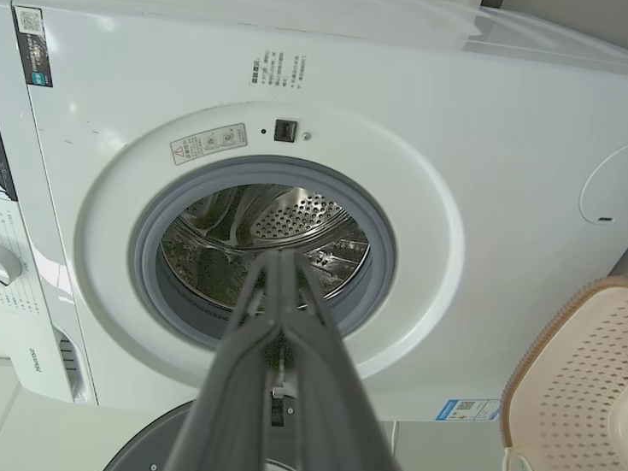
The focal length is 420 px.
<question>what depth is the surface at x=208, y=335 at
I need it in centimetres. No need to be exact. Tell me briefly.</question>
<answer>The surface at x=208, y=335 is at a depth of 61 centimetres.</answer>
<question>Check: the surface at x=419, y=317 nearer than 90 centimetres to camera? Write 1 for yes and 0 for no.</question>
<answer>1</answer>
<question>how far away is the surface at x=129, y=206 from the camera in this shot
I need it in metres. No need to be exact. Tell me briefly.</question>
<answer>The distance between the lens and the surface at x=129, y=206 is 0.46 metres.</answer>
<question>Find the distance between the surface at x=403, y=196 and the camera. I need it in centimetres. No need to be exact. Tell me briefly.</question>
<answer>The camera is separated from the surface at x=403, y=196 by 50 centimetres.</answer>
